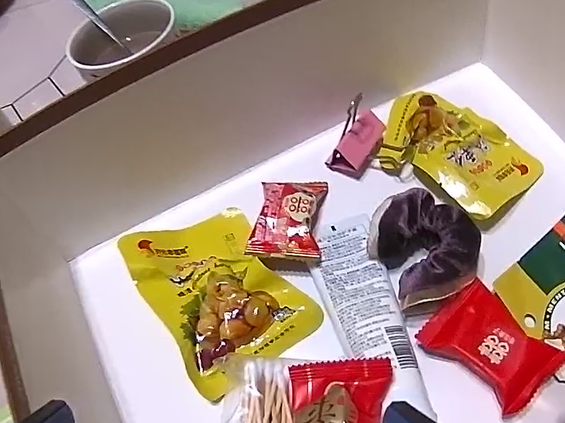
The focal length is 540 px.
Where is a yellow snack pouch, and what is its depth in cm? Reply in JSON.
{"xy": [217, 301], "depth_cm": 29.0}
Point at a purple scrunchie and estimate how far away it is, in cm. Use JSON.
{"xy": [430, 247], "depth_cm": 27.3}
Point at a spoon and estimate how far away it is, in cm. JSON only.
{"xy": [86, 8], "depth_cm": 37.6}
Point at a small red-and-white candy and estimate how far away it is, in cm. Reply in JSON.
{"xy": [288, 219], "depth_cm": 29.9}
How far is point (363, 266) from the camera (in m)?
0.287
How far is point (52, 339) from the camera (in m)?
0.250
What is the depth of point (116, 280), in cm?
33.2
